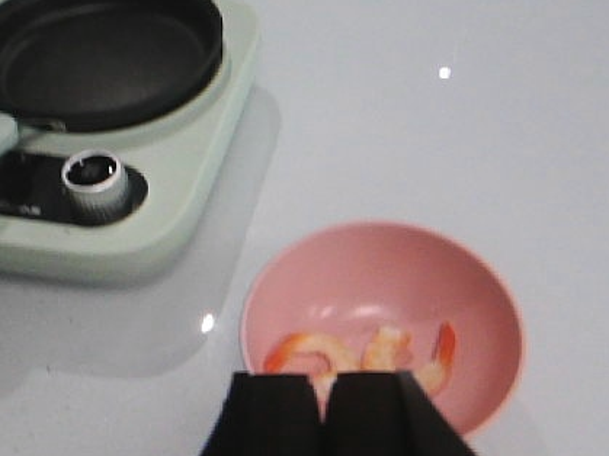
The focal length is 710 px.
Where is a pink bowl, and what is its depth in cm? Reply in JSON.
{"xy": [358, 278], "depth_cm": 39.6}
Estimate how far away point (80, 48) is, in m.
0.51
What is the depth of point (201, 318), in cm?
41.5
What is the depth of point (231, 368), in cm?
39.3
